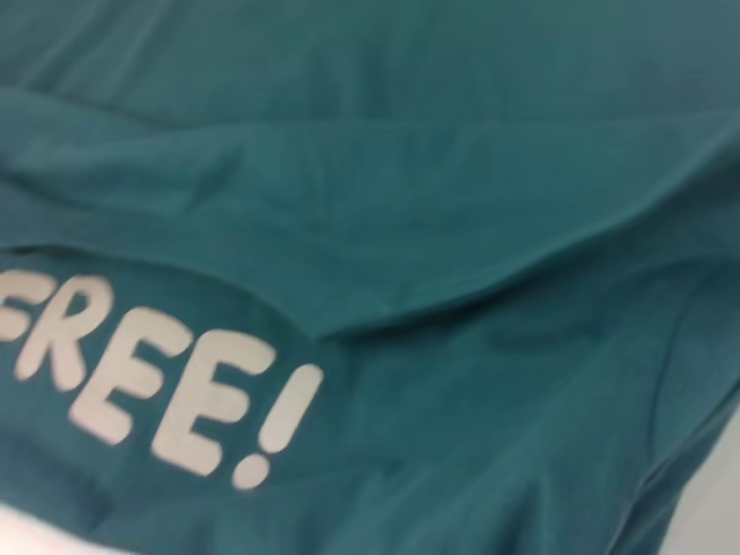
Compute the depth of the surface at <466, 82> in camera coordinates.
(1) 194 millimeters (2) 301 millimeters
2
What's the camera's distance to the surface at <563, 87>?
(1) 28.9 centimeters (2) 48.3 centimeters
1
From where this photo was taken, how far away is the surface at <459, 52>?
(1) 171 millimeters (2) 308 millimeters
2
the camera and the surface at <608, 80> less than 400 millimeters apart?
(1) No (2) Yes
2
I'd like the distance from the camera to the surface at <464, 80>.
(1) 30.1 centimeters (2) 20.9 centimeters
1
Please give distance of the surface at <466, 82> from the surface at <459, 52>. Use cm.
1.7 centimeters
